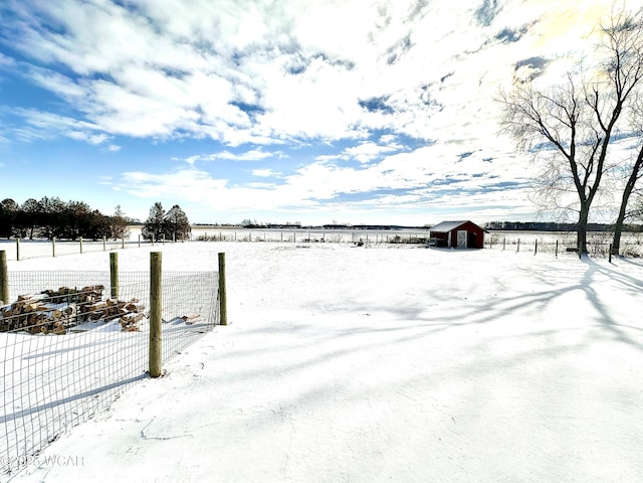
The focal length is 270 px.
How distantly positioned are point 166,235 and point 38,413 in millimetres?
32895

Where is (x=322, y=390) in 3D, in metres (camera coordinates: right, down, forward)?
(0.01, 1.56, 2.84)

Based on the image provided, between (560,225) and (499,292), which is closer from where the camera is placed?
(499,292)

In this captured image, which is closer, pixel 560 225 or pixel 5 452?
pixel 5 452

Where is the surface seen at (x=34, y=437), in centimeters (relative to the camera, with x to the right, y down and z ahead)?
(-243, 166, 231)

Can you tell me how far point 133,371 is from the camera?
3414mm

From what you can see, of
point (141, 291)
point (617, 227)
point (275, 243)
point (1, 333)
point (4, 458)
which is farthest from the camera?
point (275, 243)

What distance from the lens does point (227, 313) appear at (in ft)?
18.7

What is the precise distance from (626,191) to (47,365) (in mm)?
27818

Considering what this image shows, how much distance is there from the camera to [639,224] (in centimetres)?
2100

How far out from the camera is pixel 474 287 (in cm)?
819

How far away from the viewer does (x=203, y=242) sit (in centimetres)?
3198

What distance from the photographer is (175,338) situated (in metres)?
4.51

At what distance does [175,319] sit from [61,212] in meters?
34.8

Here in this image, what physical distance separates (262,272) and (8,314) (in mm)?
7116

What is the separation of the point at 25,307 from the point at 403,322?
23.3 ft

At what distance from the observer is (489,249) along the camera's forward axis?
23.3m

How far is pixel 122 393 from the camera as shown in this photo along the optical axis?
290cm

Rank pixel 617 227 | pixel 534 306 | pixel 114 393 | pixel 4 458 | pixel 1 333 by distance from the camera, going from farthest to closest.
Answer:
pixel 617 227, pixel 534 306, pixel 1 333, pixel 114 393, pixel 4 458

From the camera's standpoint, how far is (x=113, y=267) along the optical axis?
6.61 m

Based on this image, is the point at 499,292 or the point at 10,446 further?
the point at 499,292

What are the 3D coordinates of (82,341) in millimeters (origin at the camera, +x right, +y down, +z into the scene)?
(-3786, 1586, 4324)

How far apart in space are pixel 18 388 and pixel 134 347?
4.16 ft
